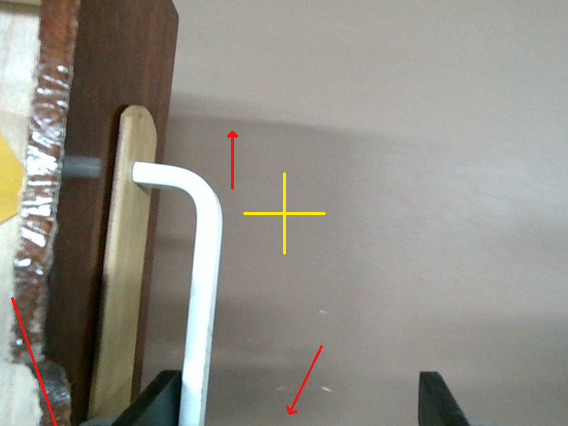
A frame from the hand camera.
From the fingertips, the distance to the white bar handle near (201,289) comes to 63 mm.
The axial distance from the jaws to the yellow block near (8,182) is 23 mm.
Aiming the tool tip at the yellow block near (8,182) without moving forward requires 136 mm left and 88 mm up.
